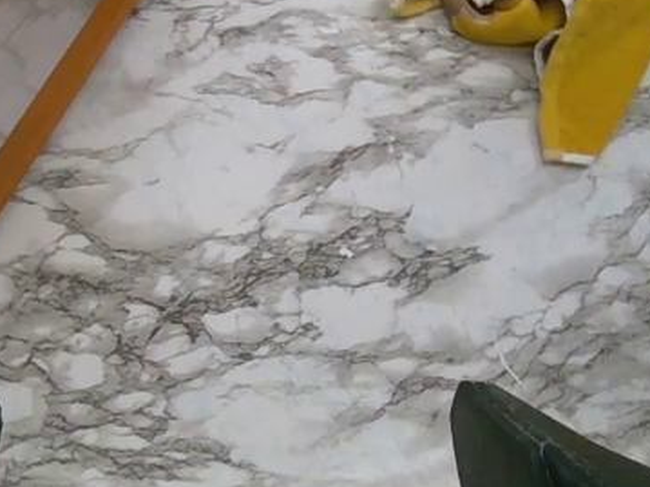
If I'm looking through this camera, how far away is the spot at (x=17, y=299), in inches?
17.0
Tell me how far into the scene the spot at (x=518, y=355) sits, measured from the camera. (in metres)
0.474
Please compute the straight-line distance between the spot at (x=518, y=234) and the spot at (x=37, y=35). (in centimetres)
34.5
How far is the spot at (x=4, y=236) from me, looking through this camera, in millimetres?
450
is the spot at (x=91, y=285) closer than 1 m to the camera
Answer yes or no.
Yes
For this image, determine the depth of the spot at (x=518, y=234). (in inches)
20.4
